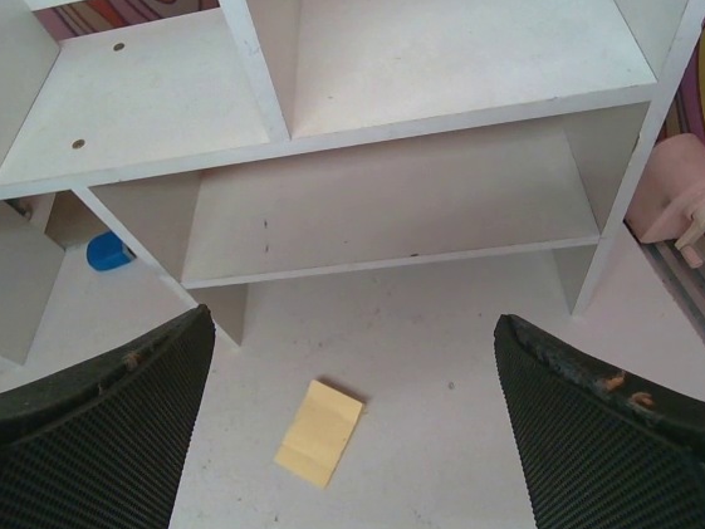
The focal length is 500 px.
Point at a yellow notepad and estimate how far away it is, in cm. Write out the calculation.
Pixel: (328, 415)
Edge pixels: (299, 475), (338, 392)
Size in pixels = √((338 − 299)² + (475 − 392)²) = 92 px
Physical size ≈ 7.4 cm
Distance = focal length × physical size / size in pixels = 500 × 7.4 / 92 = 40.2 cm
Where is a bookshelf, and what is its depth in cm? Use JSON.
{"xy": [459, 108], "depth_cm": 25.0}
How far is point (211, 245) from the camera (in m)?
0.400
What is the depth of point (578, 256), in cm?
39.7
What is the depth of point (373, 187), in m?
0.399
